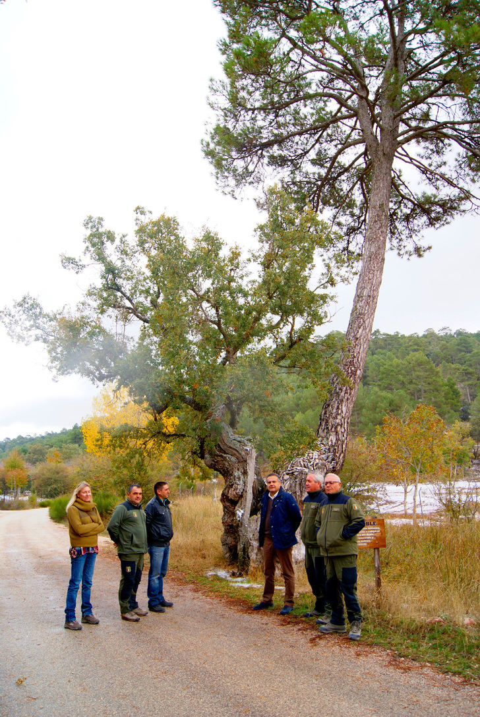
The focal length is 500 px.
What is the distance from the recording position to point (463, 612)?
5.39 metres

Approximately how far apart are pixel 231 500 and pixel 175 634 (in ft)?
15.5

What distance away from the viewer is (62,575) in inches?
381

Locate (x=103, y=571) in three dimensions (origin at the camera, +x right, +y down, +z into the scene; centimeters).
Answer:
(-281, 439, 1020)

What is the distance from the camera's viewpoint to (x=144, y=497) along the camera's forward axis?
17.5 meters

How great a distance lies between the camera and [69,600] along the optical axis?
18.7 ft

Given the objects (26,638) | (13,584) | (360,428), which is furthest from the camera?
(360,428)

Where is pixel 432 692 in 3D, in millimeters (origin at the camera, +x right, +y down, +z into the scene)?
(1466, 2539, 3770)

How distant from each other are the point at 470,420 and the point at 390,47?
153 ft

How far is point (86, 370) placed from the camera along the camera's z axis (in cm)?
1040

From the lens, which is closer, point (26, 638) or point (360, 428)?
point (26, 638)

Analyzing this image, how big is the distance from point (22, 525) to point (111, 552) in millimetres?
12142

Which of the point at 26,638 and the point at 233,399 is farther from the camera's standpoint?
the point at 233,399

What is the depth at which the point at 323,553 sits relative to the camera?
557 cm

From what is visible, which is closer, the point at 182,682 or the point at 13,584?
the point at 182,682

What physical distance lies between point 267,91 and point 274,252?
4.32m

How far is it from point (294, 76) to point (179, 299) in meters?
5.92

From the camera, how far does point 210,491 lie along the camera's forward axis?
1058 inches

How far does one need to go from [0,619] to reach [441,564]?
230 inches

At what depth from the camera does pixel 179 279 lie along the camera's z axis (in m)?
9.67

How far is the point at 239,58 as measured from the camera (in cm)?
970

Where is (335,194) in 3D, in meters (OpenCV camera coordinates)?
(2.78, -4.76, 14.36)

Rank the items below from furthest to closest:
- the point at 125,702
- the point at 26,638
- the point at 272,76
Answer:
the point at 272,76 → the point at 26,638 → the point at 125,702
